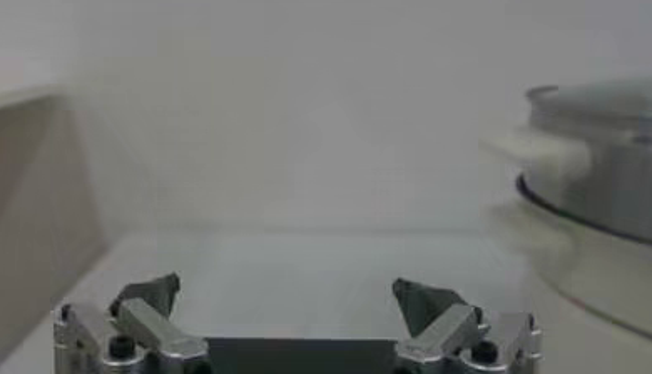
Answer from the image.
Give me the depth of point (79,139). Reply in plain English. Around 27.9 inches.
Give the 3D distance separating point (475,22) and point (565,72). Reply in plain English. It's about 5.0 inches.
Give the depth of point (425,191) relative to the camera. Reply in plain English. Approximately 29.0 inches.
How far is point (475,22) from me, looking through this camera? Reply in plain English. Looks like 26.7 inches.
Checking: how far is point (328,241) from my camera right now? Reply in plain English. Close to 28.0 inches.
